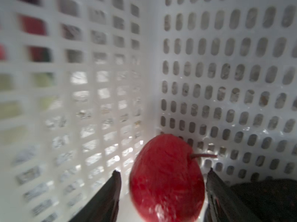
Straight-line range from the fingertips to the glossy red fruit seen at column 165, row 178: 0.011 meters.
